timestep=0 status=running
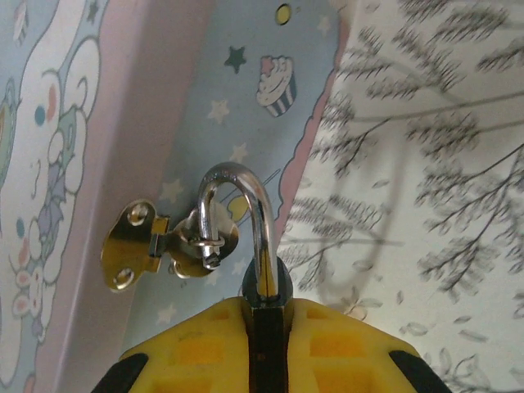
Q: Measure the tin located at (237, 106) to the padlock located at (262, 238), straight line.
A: 4 centimetres
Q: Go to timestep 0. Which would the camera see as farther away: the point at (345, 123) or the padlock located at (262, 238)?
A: the point at (345, 123)
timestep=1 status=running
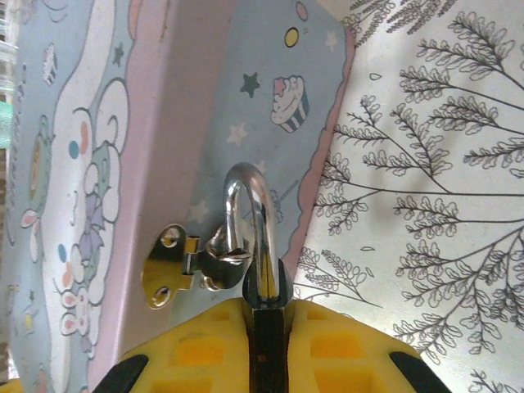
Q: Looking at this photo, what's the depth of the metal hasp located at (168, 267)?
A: 8 centimetres
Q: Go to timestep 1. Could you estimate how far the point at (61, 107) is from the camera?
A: 10 centimetres
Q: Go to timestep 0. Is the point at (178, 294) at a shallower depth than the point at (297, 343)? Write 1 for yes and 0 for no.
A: 0
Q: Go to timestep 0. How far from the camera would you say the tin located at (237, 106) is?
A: 9 centimetres
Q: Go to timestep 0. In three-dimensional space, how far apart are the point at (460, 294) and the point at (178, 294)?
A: 8 centimetres
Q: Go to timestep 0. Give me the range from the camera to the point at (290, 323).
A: 8 centimetres
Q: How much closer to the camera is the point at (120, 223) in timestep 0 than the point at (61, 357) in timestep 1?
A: 3 centimetres
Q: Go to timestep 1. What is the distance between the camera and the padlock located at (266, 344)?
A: 8 centimetres
